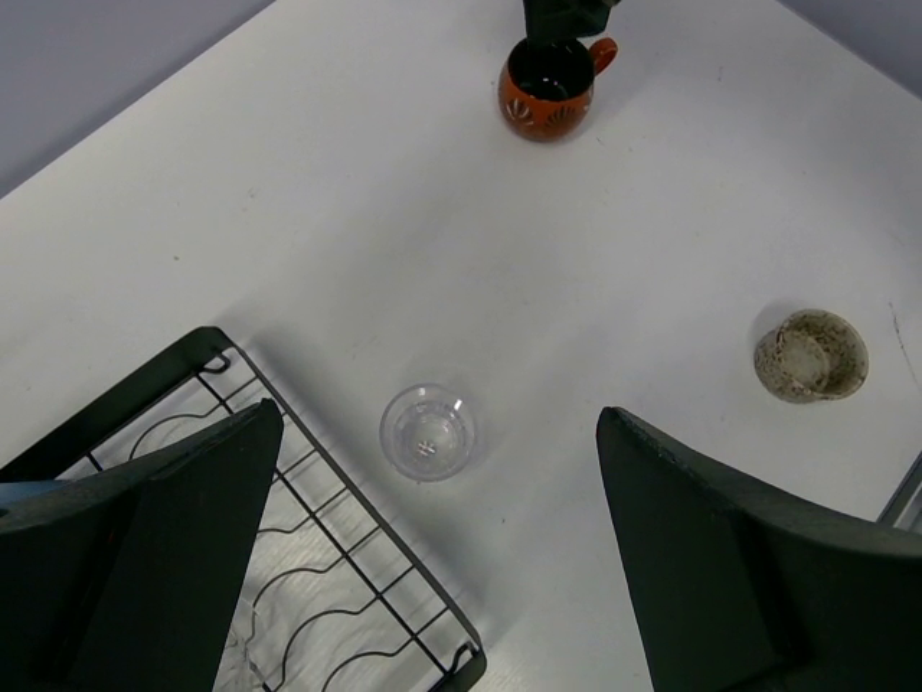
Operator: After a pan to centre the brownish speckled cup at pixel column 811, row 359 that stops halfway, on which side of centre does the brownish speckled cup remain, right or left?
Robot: right
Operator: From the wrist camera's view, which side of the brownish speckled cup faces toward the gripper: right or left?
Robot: left
